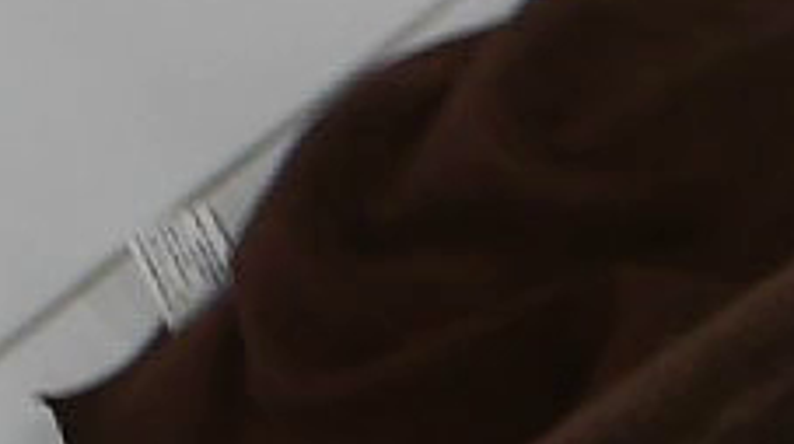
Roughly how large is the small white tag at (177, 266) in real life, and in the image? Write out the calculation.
Real size ≈ 2.9 cm
Endpoints: (147, 287), (228, 233)
Size in pixels = √((228 − 147)² + (287 − 233)²) = 97 px
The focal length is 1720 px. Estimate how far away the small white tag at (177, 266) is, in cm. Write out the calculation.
Depth = focal length × real size ÷ size in pixels = 1720 × 2.9 ÷ 97 = 51.4 cm
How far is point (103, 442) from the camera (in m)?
0.49
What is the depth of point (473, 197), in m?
0.48
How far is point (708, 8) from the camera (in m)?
0.49
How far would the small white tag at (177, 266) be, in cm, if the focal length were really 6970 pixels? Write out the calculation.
Depth = focal length × real size ÷ size in pixels = 6970 × 2.9 ÷ 97 = 208.4 cm
